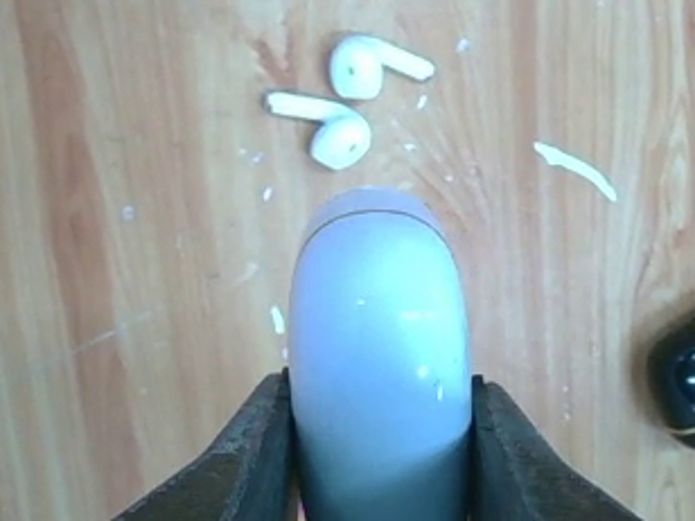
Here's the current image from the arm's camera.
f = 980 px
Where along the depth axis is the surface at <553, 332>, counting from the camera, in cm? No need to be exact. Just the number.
32

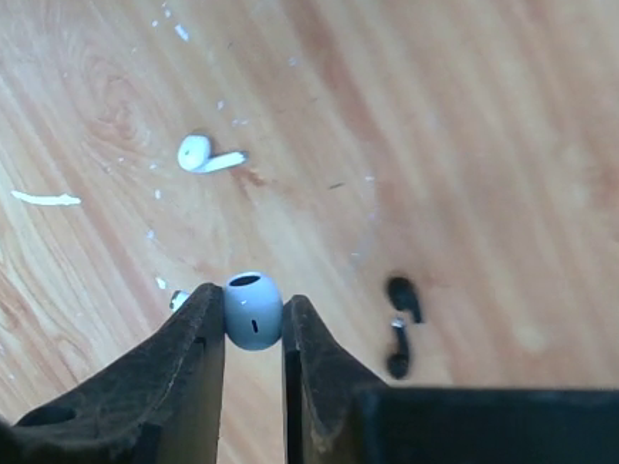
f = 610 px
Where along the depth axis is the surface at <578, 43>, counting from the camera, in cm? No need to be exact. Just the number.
30

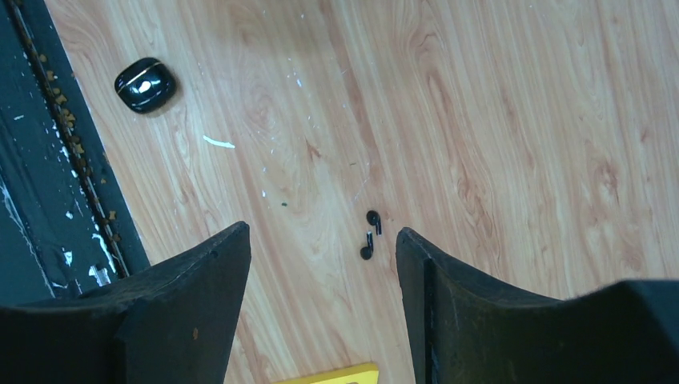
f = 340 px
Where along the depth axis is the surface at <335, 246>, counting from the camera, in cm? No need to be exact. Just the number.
39

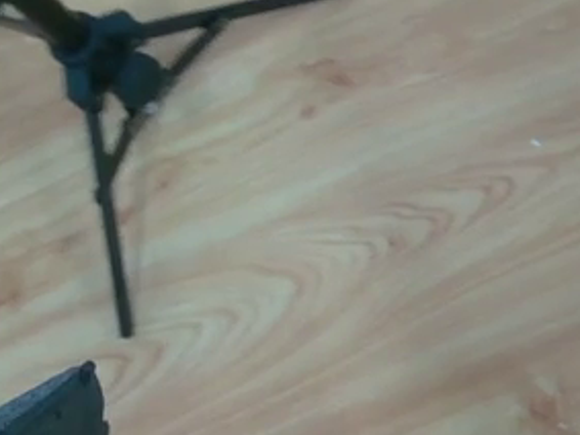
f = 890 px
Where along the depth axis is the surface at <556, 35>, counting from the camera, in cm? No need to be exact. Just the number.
39

